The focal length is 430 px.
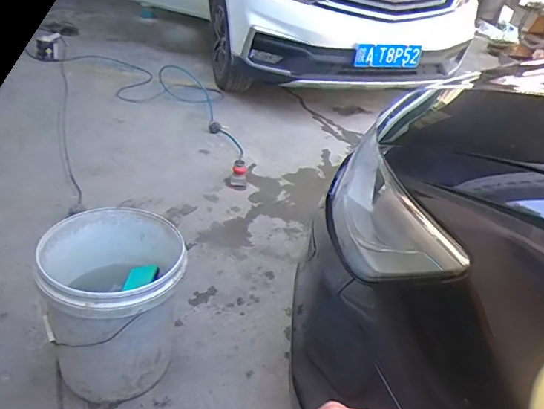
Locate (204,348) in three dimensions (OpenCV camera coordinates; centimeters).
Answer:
(-19.6, 41.7, 125.8)

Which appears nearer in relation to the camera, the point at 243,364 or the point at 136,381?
the point at 136,381

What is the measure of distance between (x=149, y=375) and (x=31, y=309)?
1.687ft

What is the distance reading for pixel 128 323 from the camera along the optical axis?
913mm

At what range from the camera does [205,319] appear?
1.352 m

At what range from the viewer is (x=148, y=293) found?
902mm

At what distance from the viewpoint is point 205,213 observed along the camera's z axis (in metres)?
1.872

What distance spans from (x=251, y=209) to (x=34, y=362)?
112.3 centimetres

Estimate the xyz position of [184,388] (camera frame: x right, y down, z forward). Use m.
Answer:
(-0.229, 0.479, 1.131)

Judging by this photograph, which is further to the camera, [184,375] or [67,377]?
[184,375]

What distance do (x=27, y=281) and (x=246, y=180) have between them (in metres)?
1.026

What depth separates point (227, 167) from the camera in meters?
2.290

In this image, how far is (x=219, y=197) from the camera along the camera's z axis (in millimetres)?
2092

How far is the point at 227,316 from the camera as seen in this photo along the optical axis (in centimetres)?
137.3

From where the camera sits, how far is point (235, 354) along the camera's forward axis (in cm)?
125.9

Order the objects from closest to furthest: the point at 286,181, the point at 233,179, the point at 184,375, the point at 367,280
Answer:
the point at 367,280, the point at 184,375, the point at 233,179, the point at 286,181

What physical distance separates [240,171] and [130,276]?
1051 mm

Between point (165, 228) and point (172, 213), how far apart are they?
0.677m

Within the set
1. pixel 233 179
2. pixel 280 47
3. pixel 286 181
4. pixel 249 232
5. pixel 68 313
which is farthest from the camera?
pixel 280 47

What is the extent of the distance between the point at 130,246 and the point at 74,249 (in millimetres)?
133

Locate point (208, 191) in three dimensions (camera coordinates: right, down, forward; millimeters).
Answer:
(-314, -65, 2161)

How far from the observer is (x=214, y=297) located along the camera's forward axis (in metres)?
1.436

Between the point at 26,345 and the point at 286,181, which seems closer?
the point at 26,345
